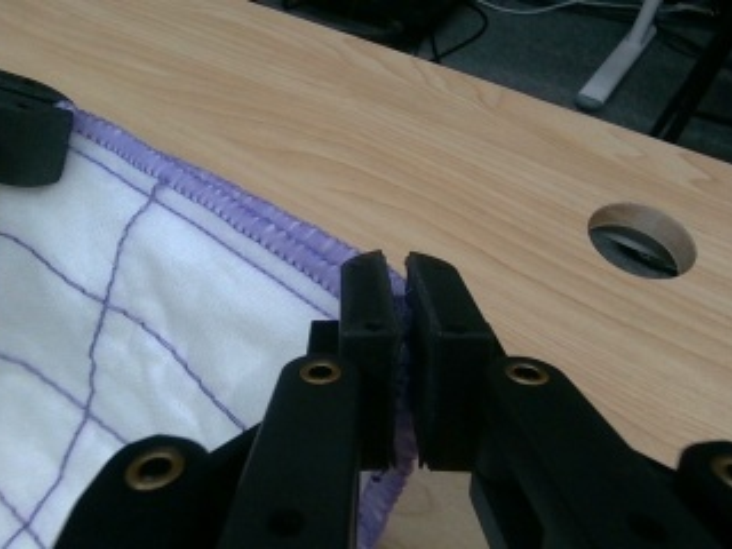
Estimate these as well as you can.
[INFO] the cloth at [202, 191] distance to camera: 11.7 cm
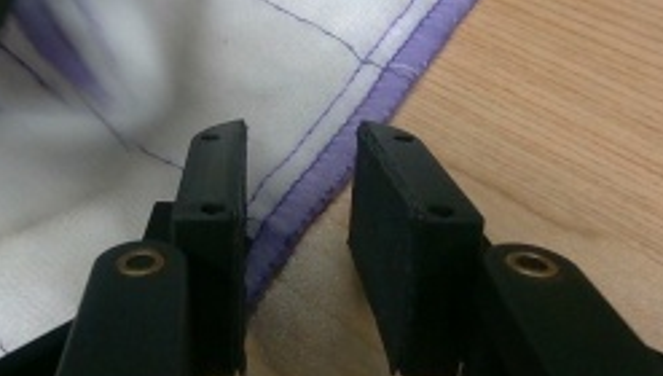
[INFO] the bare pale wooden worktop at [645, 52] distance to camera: 14.1 cm
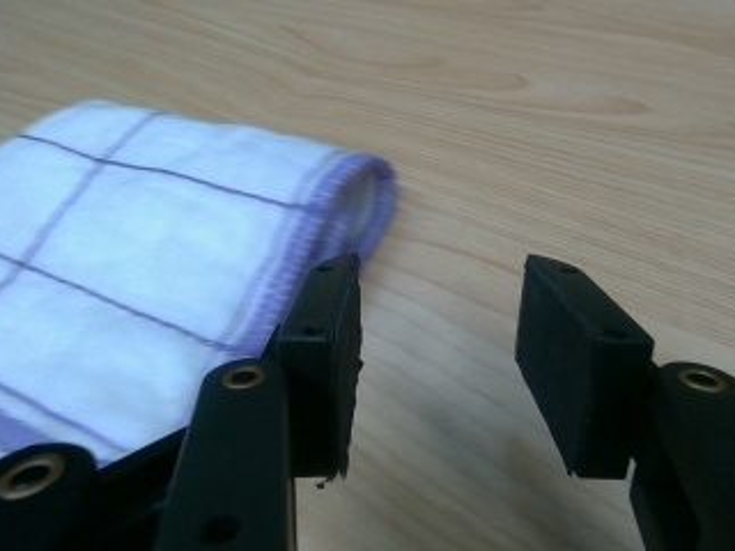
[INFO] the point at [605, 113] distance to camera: 19.2 cm
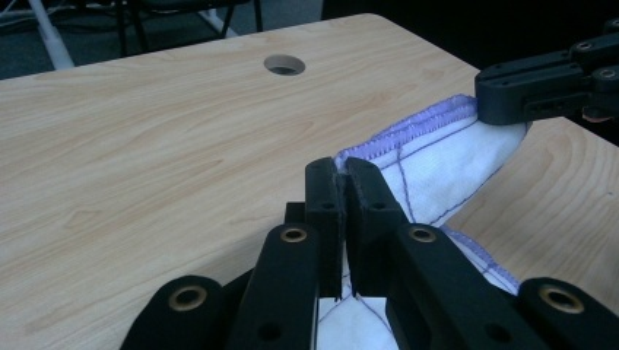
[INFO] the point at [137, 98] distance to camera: 29.8 cm
